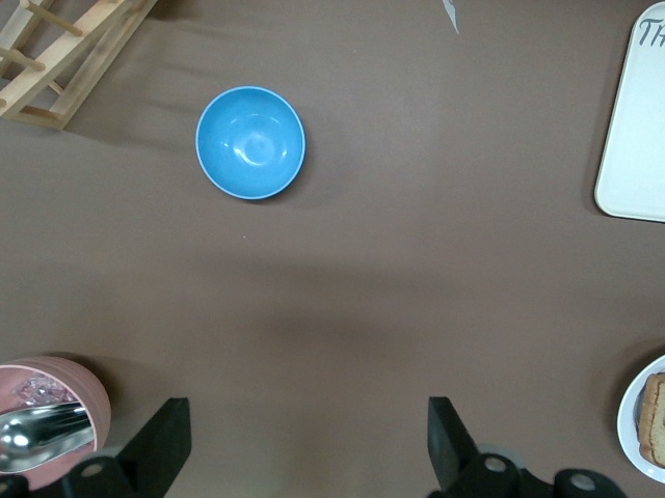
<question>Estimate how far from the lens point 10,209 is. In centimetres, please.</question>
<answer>57.1 centimetres</answer>
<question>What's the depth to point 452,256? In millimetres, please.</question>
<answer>568 millimetres</answer>
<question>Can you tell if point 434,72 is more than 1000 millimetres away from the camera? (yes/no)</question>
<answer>No</answer>
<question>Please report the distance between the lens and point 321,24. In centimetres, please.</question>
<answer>51.9 centimetres</answer>
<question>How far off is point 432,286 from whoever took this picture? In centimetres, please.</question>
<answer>57.6 centimetres</answer>
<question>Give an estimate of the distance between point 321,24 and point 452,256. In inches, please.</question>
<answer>14.1 inches</answer>
